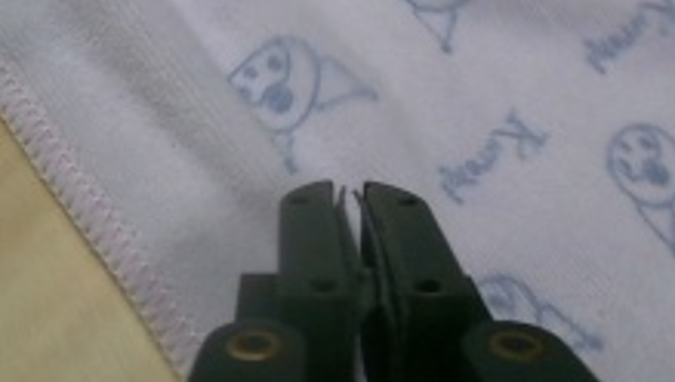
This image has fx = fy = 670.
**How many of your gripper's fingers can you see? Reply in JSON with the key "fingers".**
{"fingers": 2}

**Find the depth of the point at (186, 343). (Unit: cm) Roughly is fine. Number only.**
9

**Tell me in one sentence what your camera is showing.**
My dark gripper jaws are over a whitish fabric printed with blue cartoon faces and lettering, which lies on a tan surface.

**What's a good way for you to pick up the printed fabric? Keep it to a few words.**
Pinch a fold gently, then lift slowly.

